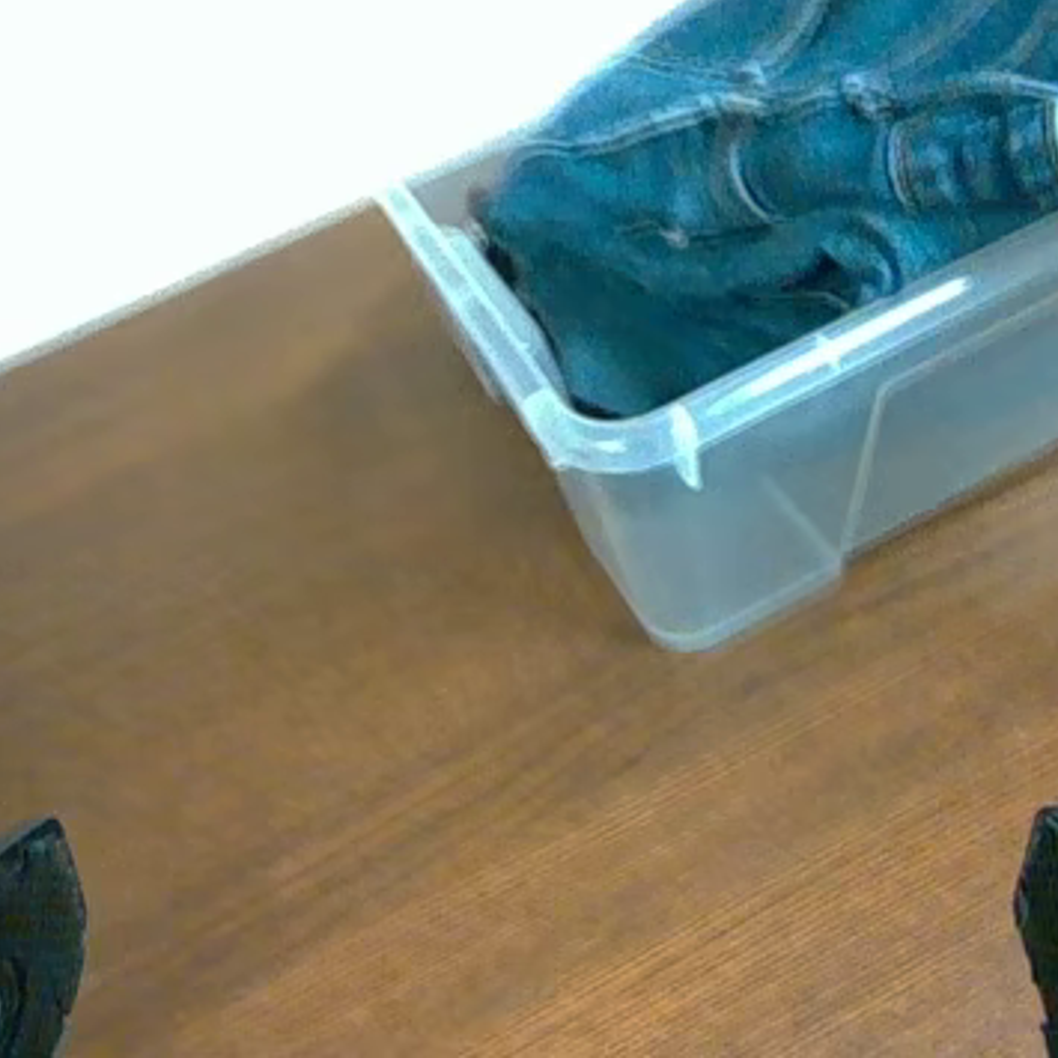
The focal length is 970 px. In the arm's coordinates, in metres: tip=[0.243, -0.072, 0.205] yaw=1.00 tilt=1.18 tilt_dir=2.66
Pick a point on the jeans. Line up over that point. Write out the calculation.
Jeans: at (830, 132)
Spot straight below the gripper: below the picture
Error right in the picture ≈ 0.064 m
Error up in the picture ≈ 0.206 m
Picture right, in the arm's axes = (cos(yaw), sin(yaw)) = (cos(1.00), sin(1.00)) = (0.540, 0.841)
Picture up, in the arm's axes = (-sin(yaw), cos(yaw)) = (-0.841, 0.540)
Move = error right × picture right + error up × picture up = 0.064 × (0.540, 0.841) + 0.206 × (-0.841, 0.540) = (-0.139, 0.165) m
Target = tip + move = (0.243, -0.072) + (-0.139, 0.165) = (0.104, 0.093) m
Length of the move = √((-0.139)² + 0.165²) = 0.216 m
Lined up before the move (within 0.02 m)? 0.216 ≥ 0.02, so no
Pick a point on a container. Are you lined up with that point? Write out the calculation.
Container: at (728, 490)
Spot straight below the gripper: below the picture
Error right in the picture ≈ 0.025 m
Error up in the picture ≈ 0.154 m
Picture right, in the arm's axes = (cos(yaw), sin(yaw)) = (cos(1.00), sin(1.00)) = (0.540, 0.841)
Picture up, in the arm's axes = (-sin(yaw), cos(yaw)) = (-0.841, 0.540)
Move = error right × picture right + error up × picture up = 0.025 × (0.540, 0.841) + 0.154 × (-0.841, 0.540) = (-0.116, 0.104) m
Target = tip + move = (0.243, -0.072) + (-0.116, 0.104) = (0.127, 0.032) m
Length of the move = √((-0.116)² + 0.104²) = 0.156 m
Lined up (within 0.02 m)? 0.156 ≥ 0.02, so no
